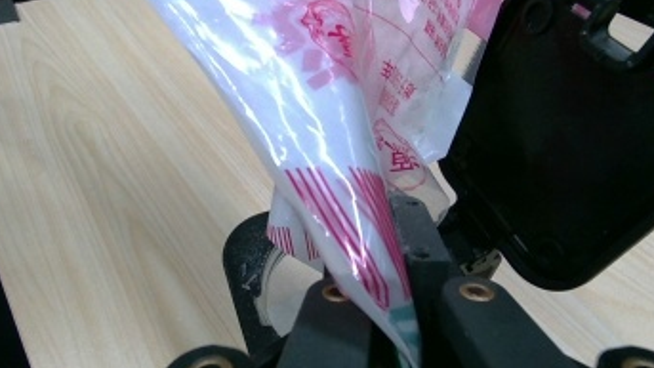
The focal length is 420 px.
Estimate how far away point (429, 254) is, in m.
0.08
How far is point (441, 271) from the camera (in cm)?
8.1
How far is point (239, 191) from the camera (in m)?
0.26
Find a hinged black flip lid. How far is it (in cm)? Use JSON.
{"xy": [603, 128], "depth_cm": 10.3}
